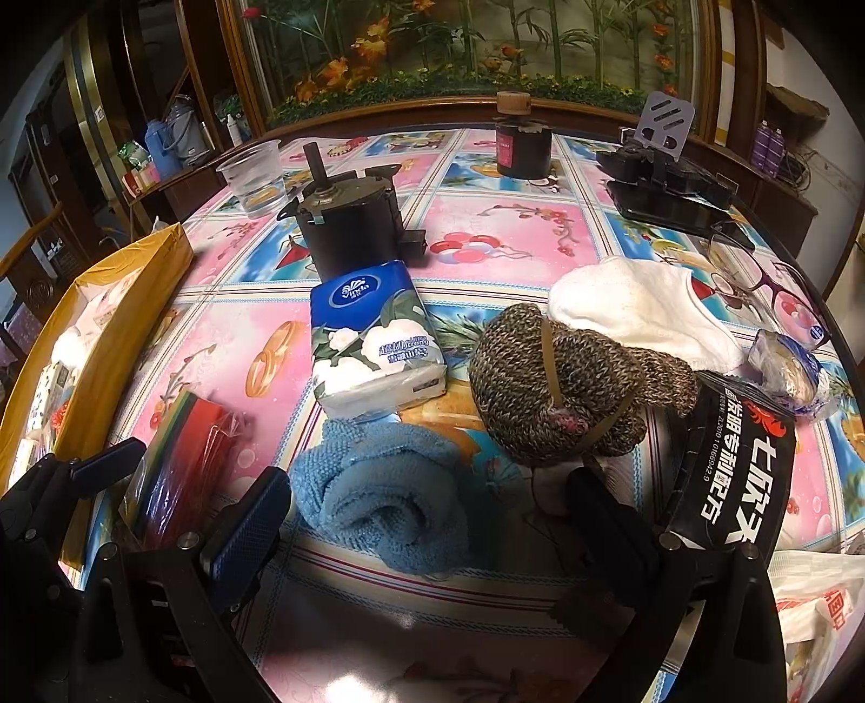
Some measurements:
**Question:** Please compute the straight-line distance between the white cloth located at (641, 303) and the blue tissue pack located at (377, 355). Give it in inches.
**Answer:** 4.9 in

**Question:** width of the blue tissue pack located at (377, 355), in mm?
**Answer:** 52 mm

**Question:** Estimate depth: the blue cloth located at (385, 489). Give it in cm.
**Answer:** 8.2 cm

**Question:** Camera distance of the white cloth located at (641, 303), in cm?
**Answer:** 13.2 cm

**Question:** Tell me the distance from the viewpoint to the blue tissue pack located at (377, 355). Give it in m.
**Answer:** 0.130 m

